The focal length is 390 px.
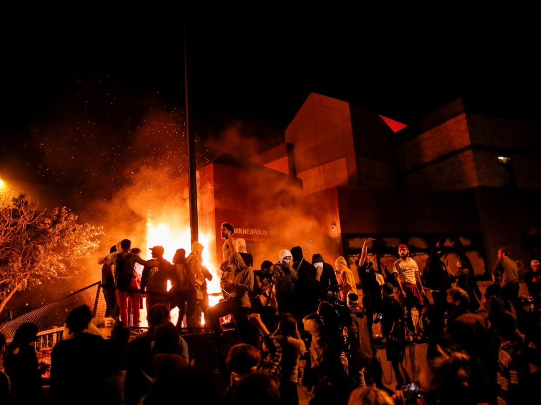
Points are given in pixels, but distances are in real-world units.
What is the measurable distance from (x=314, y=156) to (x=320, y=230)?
798 cm

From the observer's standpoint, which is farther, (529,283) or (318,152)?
(318,152)

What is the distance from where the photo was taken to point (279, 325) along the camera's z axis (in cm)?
470

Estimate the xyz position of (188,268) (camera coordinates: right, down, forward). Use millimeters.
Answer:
(-1450, 1166, 6743)

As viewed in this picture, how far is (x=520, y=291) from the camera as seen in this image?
1924 centimetres

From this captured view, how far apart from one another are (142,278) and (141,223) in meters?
13.9

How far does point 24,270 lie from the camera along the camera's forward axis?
17.3m

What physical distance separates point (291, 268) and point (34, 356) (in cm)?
436

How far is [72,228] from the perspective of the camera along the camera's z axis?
19.3 meters

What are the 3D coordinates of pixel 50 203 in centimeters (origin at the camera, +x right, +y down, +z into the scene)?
(-1435, 4, 2463)

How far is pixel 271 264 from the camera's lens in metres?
7.34

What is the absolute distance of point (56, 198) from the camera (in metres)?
24.9

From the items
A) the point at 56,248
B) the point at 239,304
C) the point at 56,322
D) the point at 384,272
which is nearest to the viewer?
the point at 239,304

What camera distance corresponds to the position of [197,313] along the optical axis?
6.82 m

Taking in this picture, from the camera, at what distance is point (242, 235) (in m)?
16.4

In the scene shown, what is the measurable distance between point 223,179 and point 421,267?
1031 centimetres

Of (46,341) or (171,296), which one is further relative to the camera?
(46,341)

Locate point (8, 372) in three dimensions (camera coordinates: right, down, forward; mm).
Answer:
(-2971, 1938, 4274)

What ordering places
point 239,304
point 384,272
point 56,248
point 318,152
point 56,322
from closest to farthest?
1. point 239,304
2. point 56,322
3. point 384,272
4. point 56,248
5. point 318,152

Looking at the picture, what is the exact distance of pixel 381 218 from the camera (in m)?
18.0

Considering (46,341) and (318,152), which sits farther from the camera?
(318,152)

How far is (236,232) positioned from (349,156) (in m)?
9.65

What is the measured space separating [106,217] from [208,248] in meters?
11.2
